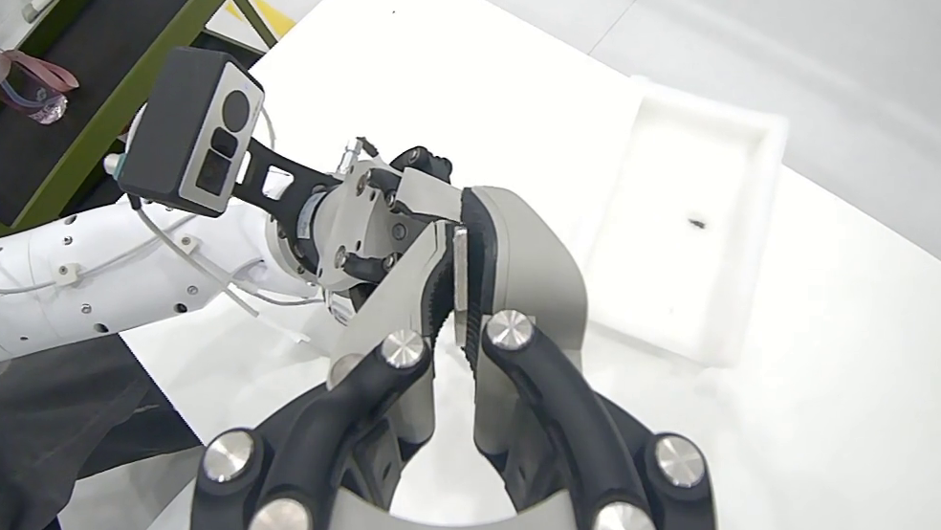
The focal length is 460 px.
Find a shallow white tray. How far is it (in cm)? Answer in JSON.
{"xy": [737, 154], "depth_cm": 45.6}
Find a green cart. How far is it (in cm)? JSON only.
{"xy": [66, 70], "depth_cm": 88.2}
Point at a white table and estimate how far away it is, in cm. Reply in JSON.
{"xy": [881, 357], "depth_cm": 39.1}
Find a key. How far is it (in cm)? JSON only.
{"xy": [462, 276], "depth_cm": 11.6}
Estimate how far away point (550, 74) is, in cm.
54.3
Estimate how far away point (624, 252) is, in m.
0.45
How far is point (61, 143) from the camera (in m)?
0.85
